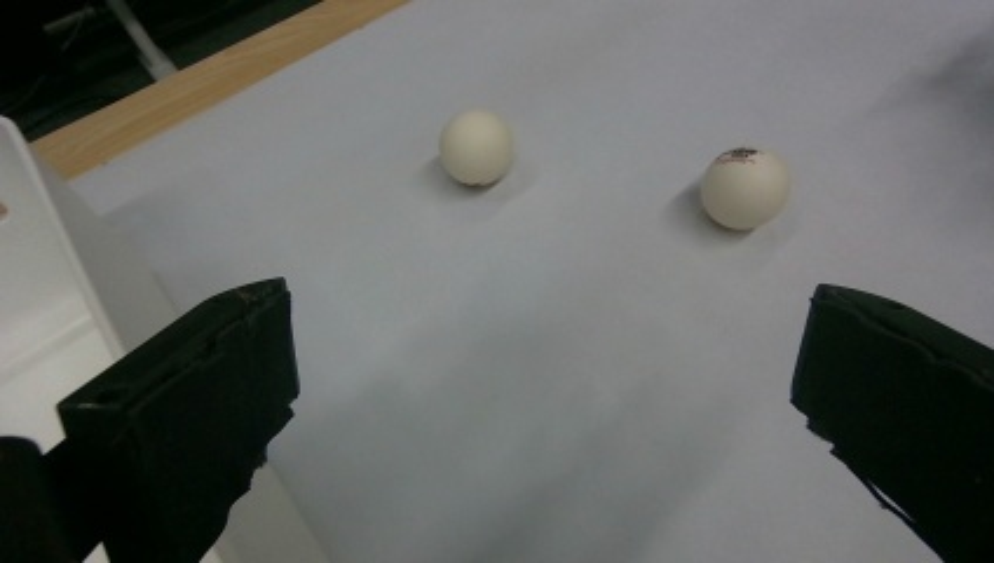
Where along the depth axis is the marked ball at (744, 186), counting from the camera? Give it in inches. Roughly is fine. Maybe 9 in.
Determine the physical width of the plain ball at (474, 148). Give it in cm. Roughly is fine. Something like 4 cm.
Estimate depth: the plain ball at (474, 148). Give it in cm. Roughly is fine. That's 26 cm.
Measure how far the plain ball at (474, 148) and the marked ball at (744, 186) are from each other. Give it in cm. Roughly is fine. It comes to 13 cm.
